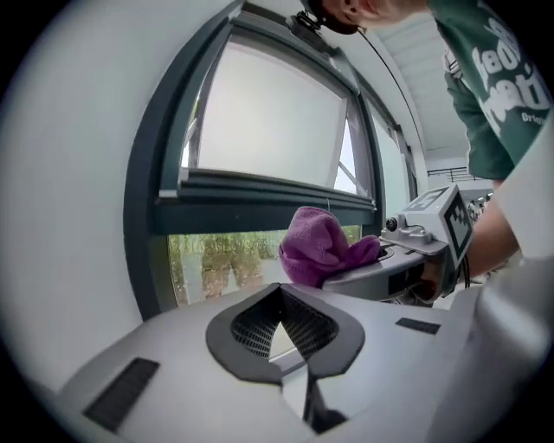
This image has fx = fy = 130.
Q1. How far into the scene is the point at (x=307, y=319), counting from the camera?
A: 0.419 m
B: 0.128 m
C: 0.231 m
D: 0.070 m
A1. D: 0.070 m

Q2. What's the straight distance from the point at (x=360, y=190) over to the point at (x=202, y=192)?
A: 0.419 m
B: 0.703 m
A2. B: 0.703 m

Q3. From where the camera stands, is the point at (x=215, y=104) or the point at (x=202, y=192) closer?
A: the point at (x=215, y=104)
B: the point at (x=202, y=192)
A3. B: the point at (x=202, y=192)

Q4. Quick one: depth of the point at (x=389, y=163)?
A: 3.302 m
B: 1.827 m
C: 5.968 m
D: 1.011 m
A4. D: 1.011 m

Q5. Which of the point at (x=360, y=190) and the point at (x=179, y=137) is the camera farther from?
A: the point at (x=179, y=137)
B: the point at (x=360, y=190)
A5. B: the point at (x=360, y=190)

